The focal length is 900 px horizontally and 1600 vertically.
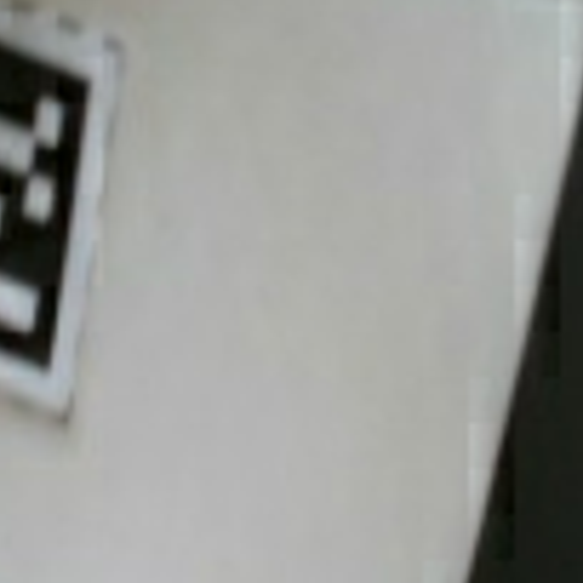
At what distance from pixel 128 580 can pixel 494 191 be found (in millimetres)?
48

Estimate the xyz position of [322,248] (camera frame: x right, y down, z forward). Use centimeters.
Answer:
(0.3, -0.3, 10.0)

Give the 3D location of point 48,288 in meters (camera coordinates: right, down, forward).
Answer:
(-0.026, 0.000, 0.097)

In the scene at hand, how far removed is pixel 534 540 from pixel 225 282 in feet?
0.748

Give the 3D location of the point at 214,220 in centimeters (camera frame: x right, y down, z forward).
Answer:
(-0.8, -0.4, 9.8)

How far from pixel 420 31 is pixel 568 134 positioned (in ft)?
0.059

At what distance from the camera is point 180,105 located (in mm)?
94

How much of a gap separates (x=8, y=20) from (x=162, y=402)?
2.9 cm

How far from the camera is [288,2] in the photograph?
0.093m

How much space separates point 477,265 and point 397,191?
11 millimetres

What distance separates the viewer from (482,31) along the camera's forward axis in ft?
0.318

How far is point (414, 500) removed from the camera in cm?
10.8

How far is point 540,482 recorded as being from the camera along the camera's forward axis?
30.1 centimetres

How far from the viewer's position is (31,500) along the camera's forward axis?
0.334ft

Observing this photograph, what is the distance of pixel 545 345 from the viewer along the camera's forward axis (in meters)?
0.289

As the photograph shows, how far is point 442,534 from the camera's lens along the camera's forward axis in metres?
0.110

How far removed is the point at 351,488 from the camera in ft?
0.351
